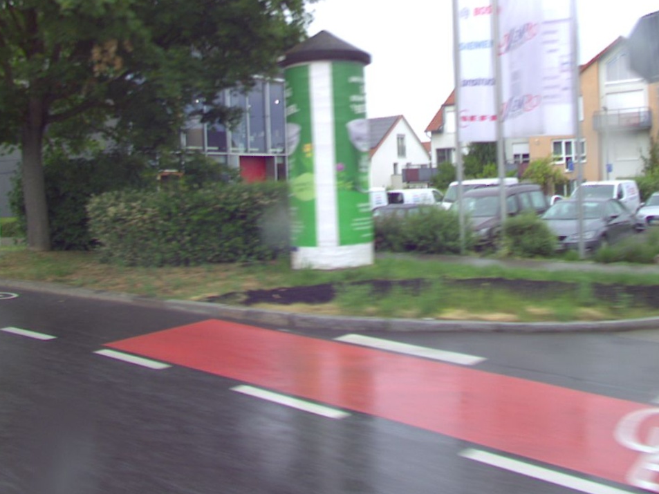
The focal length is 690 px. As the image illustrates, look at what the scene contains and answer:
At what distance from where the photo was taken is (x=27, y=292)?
1015cm

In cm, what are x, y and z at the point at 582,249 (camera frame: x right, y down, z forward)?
(492, 5, 1326)

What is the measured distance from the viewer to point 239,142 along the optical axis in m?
30.5

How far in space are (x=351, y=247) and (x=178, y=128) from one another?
397cm

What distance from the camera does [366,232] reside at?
32.6 ft

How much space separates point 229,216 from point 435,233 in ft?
17.5

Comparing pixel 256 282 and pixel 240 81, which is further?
pixel 240 81

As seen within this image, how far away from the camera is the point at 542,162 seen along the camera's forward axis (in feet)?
139

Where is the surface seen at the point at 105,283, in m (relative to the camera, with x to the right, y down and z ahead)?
(-3.21, 0.50, 10.12)

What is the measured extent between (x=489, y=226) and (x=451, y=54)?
374 centimetres

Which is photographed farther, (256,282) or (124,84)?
(124,84)

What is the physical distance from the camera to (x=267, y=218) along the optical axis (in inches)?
457

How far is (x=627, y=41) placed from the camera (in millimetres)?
9061

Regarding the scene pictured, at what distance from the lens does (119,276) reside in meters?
10.7

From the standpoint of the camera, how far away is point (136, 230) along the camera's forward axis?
11.4 m

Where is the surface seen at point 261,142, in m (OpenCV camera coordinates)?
(-3.10, -4.66, 31.62)

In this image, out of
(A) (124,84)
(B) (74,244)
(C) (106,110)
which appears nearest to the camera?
(A) (124,84)

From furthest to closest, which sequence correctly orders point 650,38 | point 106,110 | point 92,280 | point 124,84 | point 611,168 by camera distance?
point 611,168, point 106,110, point 124,84, point 92,280, point 650,38

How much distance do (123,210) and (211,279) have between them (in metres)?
2.48

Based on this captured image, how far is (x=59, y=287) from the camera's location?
394 inches

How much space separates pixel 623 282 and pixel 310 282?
3.89 metres

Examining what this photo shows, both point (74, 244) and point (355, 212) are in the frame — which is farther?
point (74, 244)

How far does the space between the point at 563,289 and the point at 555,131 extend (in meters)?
6.98
